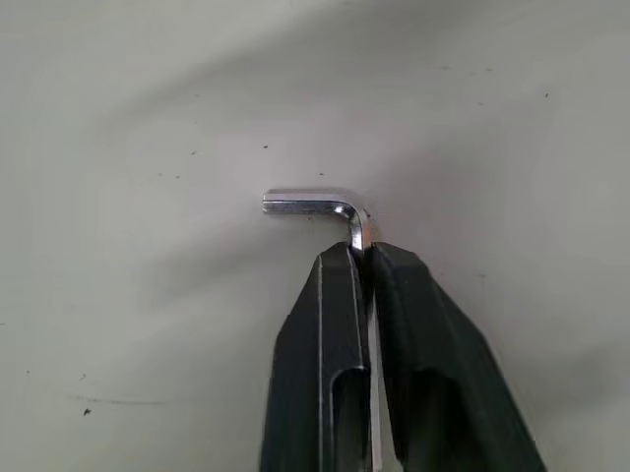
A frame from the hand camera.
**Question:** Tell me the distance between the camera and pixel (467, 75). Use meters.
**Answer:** 0.106

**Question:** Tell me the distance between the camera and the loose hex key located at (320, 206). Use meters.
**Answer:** 0.102

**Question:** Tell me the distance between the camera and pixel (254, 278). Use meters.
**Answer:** 0.102

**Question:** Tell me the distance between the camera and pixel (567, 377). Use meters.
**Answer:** 0.089

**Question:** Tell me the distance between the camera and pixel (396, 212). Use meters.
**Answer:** 0.101

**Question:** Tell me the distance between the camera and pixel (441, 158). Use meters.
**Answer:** 0.101

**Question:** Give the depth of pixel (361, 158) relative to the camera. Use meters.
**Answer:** 0.103

